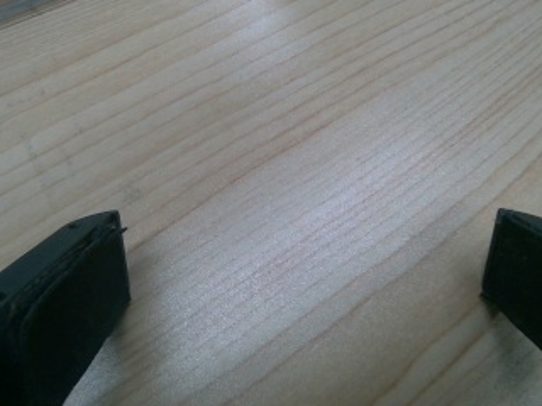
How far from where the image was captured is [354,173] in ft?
0.37

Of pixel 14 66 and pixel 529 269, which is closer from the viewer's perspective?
pixel 529 269

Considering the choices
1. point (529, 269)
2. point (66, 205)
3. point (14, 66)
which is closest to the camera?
point (529, 269)

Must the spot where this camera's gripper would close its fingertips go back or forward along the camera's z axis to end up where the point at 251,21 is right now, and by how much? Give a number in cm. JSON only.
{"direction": "forward", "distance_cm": 2.7}

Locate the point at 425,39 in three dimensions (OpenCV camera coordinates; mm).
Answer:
(57, -60, 135)

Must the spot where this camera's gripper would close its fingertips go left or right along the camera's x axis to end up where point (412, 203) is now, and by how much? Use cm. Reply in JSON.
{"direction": "right", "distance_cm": 3.3}

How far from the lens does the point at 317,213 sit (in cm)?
10.6

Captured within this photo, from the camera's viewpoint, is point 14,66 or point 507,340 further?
point 14,66

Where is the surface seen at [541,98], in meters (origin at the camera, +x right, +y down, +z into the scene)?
(0.090, -0.035, 0.123)

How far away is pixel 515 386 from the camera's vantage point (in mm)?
86

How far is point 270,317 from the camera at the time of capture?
3.69 inches

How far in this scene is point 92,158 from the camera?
114 millimetres

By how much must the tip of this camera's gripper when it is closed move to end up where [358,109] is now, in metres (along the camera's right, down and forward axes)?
(0.021, -0.039, 0.008)

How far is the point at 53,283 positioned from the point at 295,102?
0.09 m

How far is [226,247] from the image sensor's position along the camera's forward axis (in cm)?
10.2

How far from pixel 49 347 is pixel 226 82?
96 millimetres

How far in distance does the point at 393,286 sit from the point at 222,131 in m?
0.07

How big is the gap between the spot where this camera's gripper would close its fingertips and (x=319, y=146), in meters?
0.03

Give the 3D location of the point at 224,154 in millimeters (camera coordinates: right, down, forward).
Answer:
(-15, -15, 115)

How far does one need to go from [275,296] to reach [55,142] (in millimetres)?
86

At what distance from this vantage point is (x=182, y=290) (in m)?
0.10

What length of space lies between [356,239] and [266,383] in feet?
0.14

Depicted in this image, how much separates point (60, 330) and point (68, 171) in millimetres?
64

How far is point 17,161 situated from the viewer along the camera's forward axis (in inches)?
4.48

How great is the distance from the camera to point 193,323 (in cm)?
9.3

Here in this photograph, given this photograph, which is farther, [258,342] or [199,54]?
[199,54]

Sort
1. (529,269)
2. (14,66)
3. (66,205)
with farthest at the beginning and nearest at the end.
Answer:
(14,66), (66,205), (529,269)
